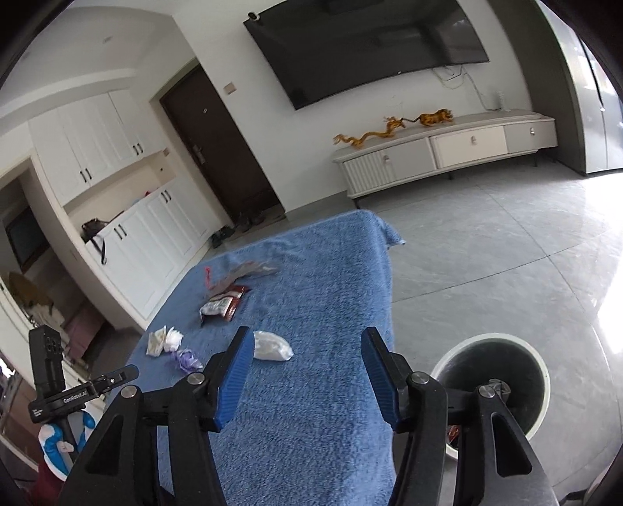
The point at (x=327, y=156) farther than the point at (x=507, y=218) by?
73.2 centimeters

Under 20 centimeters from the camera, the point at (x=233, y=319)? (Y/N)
N

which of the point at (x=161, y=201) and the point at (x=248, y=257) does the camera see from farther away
The point at (x=161, y=201)

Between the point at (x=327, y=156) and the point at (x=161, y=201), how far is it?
167.8 centimeters

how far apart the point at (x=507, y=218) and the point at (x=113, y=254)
261.0 centimeters

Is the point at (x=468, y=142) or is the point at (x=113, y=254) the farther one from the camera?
The point at (x=113, y=254)

